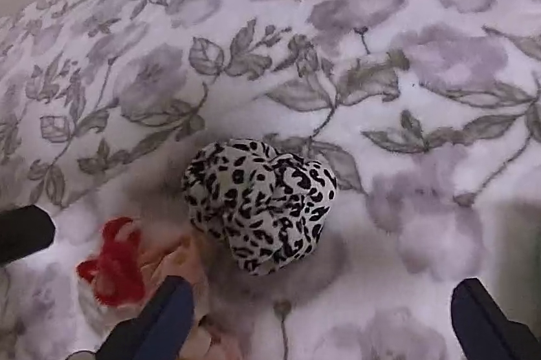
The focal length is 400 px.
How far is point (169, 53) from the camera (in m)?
0.278
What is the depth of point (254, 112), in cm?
21.7
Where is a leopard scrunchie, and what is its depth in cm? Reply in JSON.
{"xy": [262, 211], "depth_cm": 15.6}
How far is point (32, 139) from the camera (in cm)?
27.6
